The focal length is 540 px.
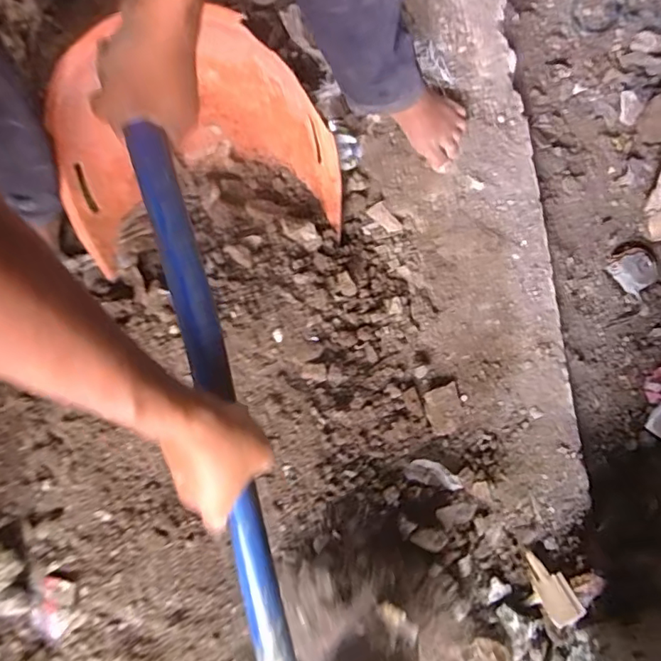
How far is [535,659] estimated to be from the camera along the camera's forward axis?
0.659m

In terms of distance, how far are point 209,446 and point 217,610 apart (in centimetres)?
46.1

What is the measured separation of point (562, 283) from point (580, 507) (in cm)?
32.6

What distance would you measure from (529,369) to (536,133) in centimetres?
40.5

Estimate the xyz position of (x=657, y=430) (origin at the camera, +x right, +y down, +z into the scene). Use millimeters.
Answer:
(498, 152, 822)

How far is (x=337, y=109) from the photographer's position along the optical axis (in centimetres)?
90.2

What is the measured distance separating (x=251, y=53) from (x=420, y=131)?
29.3 cm

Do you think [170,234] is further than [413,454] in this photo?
No

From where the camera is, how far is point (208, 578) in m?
0.759

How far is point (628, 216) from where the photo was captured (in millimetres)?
891

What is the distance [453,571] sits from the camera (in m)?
0.696

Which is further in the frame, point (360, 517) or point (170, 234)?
point (360, 517)

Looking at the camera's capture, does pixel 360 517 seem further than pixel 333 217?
No

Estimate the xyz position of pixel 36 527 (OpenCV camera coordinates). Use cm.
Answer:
(-44.3, 29.8, 81.3)

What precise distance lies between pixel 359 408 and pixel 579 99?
2.212 ft

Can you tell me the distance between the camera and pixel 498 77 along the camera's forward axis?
34.00 inches

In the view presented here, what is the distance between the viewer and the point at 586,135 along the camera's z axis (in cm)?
92.7

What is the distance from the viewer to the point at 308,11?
651 mm

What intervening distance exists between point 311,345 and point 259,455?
0.401 meters

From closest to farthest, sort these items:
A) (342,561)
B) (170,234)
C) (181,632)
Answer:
(170,234), (342,561), (181,632)

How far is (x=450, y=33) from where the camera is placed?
88.2 centimetres

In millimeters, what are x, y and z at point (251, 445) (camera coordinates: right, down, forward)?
(-62, 90, 420)

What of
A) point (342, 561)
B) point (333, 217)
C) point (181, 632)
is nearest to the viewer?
point (342, 561)
